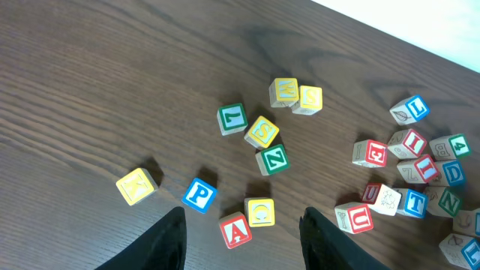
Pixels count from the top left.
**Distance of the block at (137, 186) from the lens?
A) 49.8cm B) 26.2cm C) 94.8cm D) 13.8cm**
B

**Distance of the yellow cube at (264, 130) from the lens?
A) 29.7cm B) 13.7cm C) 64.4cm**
A

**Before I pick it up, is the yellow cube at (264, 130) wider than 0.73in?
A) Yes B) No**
A

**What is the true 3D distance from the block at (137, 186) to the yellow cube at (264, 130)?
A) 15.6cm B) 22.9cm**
A

